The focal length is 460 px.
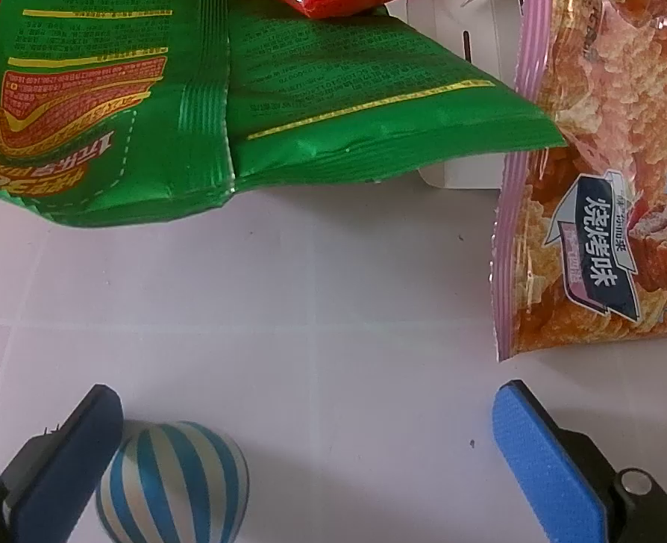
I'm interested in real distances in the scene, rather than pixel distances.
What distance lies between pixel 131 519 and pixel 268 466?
0.043m

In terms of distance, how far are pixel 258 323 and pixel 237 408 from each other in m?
0.030

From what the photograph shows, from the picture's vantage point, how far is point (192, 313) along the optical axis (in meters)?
0.149

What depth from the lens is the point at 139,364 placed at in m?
0.136

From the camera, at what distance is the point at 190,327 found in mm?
146

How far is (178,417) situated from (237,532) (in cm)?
3.9

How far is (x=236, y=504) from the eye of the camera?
113 millimetres

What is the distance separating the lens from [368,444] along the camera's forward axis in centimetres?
12.7

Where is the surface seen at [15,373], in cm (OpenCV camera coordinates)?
(-10.9, 3.6, 12.8)

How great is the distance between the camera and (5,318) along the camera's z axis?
14.0 cm

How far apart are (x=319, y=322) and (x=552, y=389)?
0.085m

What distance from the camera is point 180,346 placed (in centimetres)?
14.1

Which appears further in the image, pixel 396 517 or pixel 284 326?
pixel 284 326

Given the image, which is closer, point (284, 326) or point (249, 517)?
point (249, 517)

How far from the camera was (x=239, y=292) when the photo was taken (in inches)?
6.09

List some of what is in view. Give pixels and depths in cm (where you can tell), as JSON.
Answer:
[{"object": "pink round table", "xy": [171, 312], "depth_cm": 14.8}, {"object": "large green snack bag", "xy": [185, 87]}, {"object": "white box", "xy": [462, 18]}, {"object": "pink chip bag", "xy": [626, 148]}]

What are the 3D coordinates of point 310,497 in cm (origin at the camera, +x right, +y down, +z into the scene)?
(-0.6, 6.3, 11.6)
